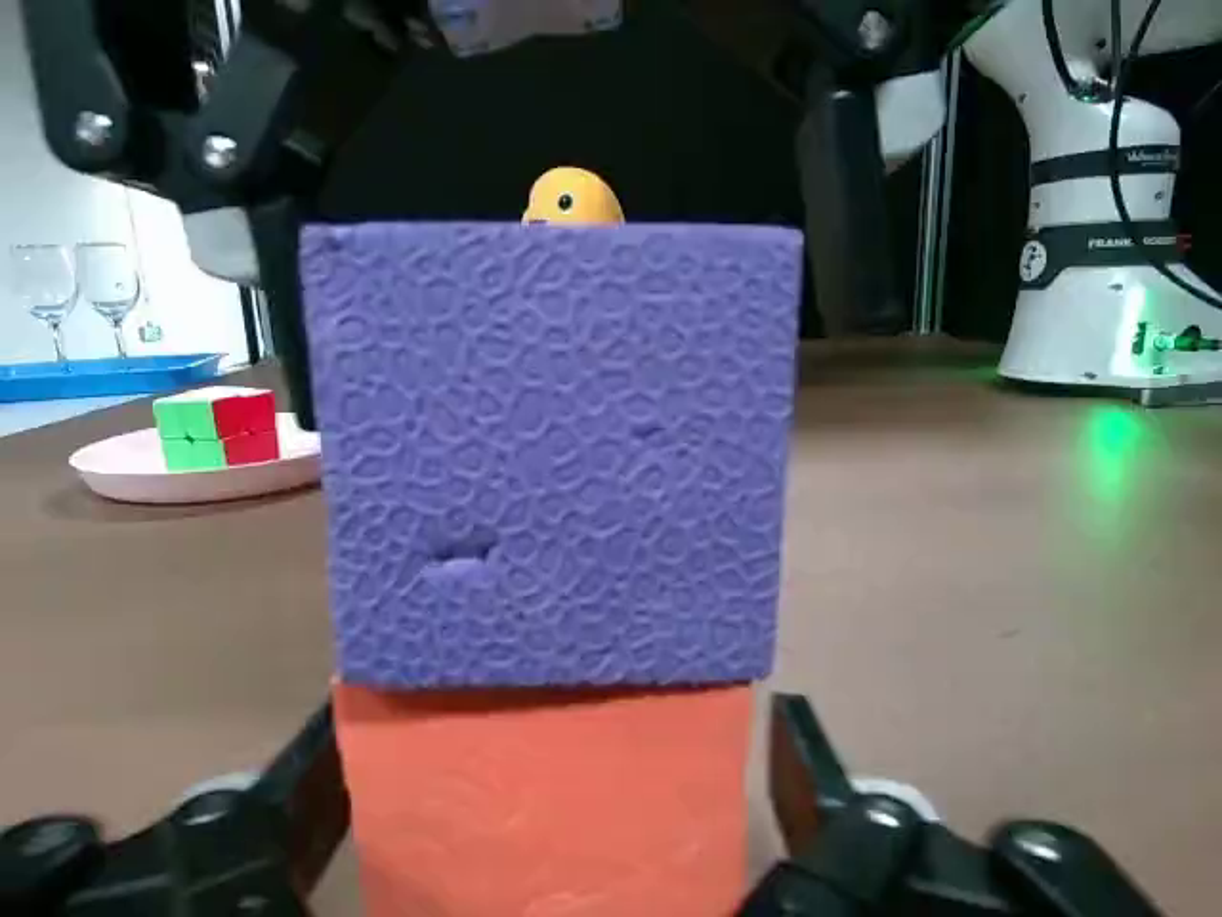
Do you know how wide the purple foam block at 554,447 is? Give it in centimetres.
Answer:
6.0
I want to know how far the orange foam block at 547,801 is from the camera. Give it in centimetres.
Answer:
10.8
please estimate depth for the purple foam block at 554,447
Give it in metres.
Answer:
0.096
